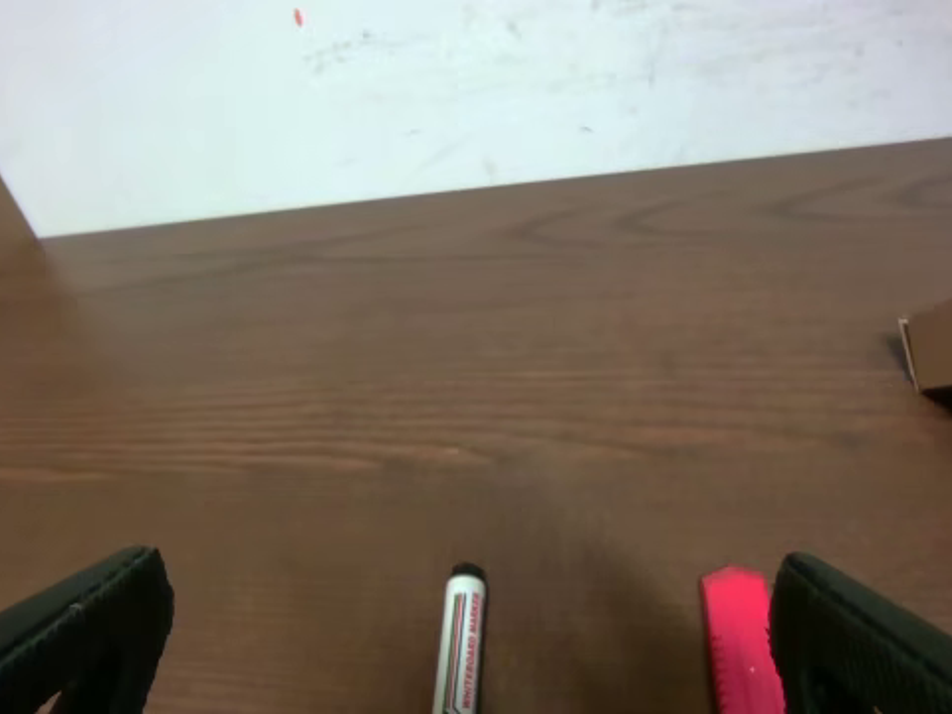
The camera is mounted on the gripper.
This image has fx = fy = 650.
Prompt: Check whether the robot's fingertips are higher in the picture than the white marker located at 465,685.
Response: yes

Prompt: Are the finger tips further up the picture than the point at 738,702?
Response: yes

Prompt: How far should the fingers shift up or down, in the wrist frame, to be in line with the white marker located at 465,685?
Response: down 13.2 centimetres

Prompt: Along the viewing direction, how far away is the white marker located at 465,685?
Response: 22.8 centimetres

